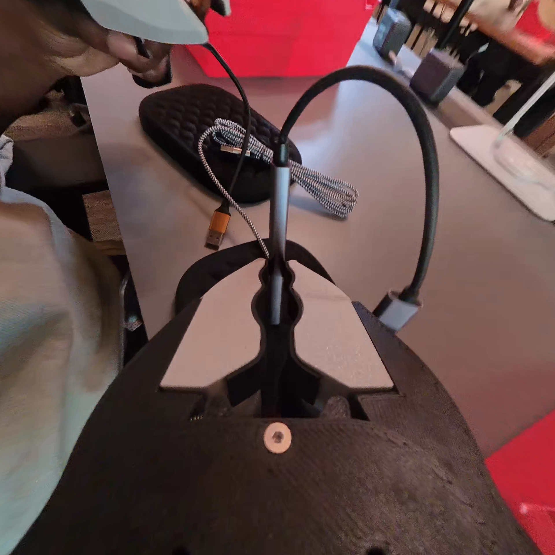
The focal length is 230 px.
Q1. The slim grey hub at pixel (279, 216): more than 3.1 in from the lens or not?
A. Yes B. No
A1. A

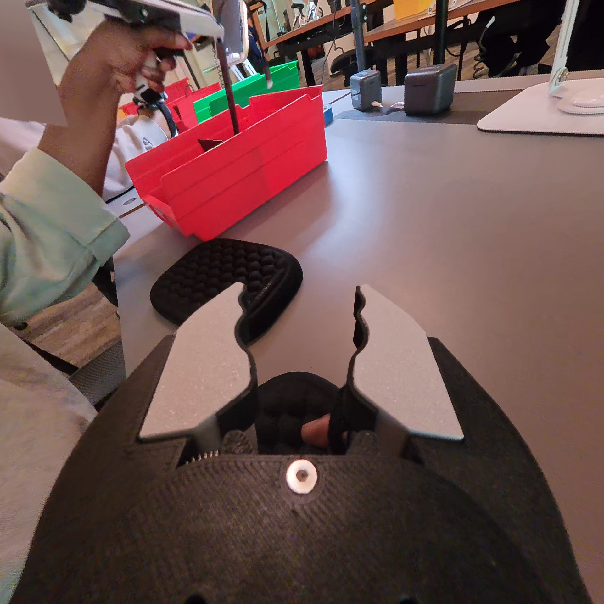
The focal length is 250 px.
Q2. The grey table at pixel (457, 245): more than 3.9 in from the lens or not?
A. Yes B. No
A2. A

